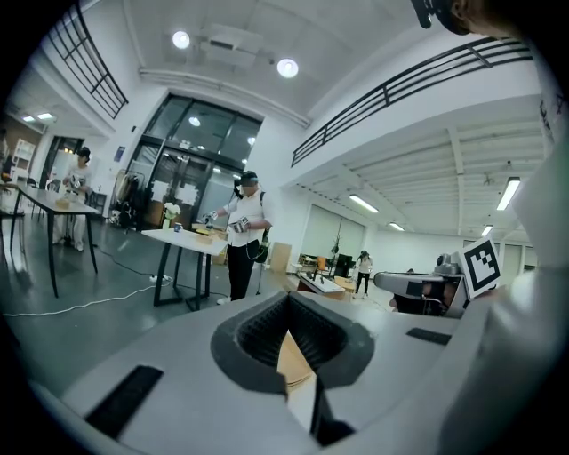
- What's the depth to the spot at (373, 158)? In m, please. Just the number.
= 1.99
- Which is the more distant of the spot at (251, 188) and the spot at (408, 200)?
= spot at (408, 200)
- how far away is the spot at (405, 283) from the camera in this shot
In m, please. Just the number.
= 0.14
